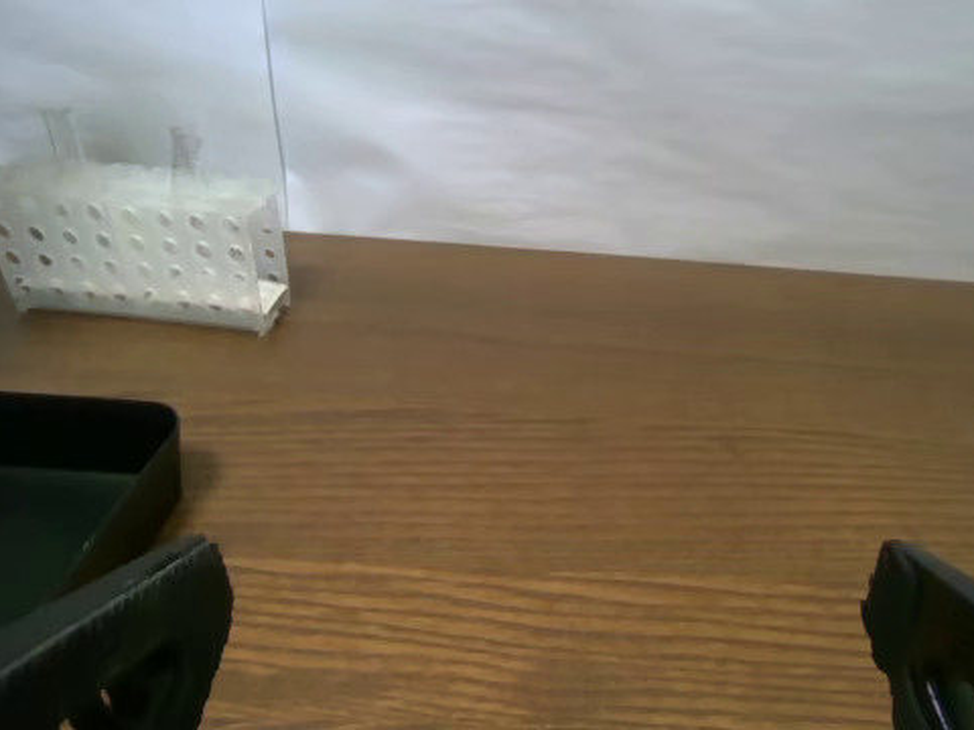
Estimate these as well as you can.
**Question:** How deep is the black tray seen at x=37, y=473 relative to the fingertips, in the gripper's pointing direction?
**Answer:** 19.2 centimeters

**Question:** For the black tray, what's the left/right correction for the gripper?
**Answer:** left by 26.3 centimeters

